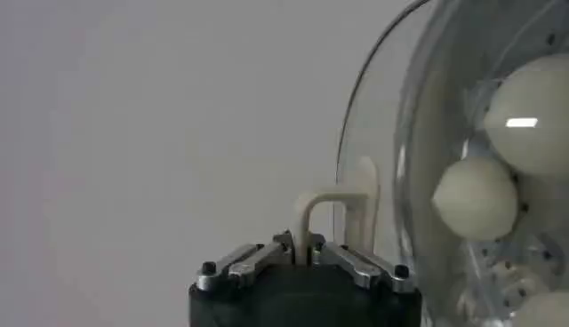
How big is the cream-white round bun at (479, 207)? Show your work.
True span ≈ 6.8 cm
Endpoints: (459, 162), (493, 239)
Apparent span = sqrt((493 - 459)^2 + (239 - 162)^2) = 84 px
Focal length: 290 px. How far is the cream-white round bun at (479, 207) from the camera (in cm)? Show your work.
Depth = focal length * true span / apparent span = 290 * 6.8 / 84 = 23.5 cm
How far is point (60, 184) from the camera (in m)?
0.511
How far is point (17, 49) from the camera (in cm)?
47.9
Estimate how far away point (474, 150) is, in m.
0.261
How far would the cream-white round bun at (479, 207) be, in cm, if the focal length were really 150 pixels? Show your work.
Depth = focal length * true span / apparent span = 150 * 6.8 / 84 = 12.1 cm
